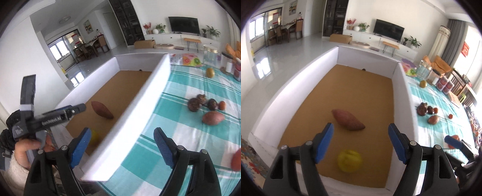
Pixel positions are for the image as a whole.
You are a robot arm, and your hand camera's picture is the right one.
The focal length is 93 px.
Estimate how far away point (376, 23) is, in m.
2.02
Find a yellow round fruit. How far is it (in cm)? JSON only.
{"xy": [350, 160], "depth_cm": 14.3}
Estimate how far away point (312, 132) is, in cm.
19.5
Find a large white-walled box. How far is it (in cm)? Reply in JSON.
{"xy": [400, 96], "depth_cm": 26.7}
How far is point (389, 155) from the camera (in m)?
0.19
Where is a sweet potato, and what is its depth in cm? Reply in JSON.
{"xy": [348, 119], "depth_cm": 21.1}
